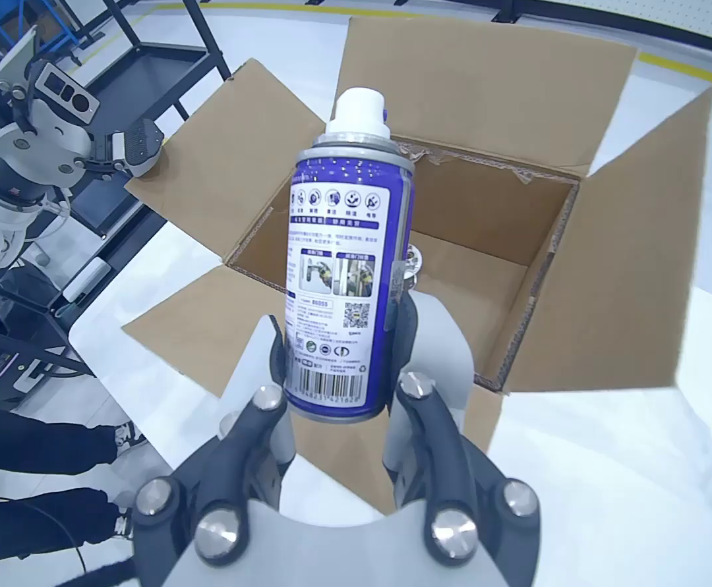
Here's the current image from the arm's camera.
Question: Between the blue spray can at (345,265) and the spot at (253,298), how far is it? (Unit: inches)
Answer: 9.1 inches

Question: Between the spot at (631,339) and the spot at (147,62), how far is it? (Unit: inches)
Answer: 42.2 inches

Question: Between the spot at (213,463) and the spot at (170,299), how far is it? (Unit: inches)
Answer: 11.0 inches

Question: Between the spot at (342,437) and the spot at (184,481), how far is it? (Unit: inches)
Answer: 6.2 inches

Question: Tell me how far into the scene the blue spray can at (345,265) sits, measured from the camera. (Unit: inches)
Answer: 3.8 inches

Question: By what amount is the spot at (253,298) deeper than the spot at (184,481)? (Unit: inches)
Answer: 9.2 inches

Question: Looking at this photo, what's the depth of the spot at (213,463)? (Unit: inches)
Answer: 2.6 inches

